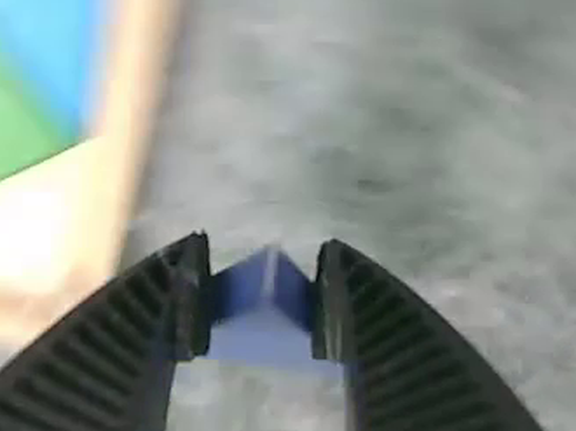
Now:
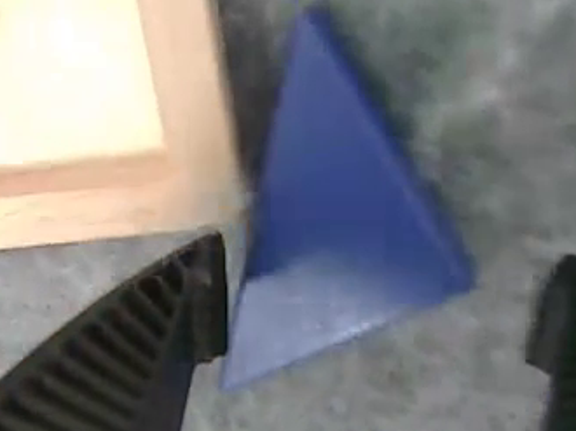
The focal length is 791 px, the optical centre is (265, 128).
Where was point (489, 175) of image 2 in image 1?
hidden
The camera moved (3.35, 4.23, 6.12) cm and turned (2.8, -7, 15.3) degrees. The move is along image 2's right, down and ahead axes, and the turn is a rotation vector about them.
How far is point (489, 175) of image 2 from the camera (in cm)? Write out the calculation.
Match in image 1: hidden, so can't triangulate
Depth by eye ≈ 13.0 cm
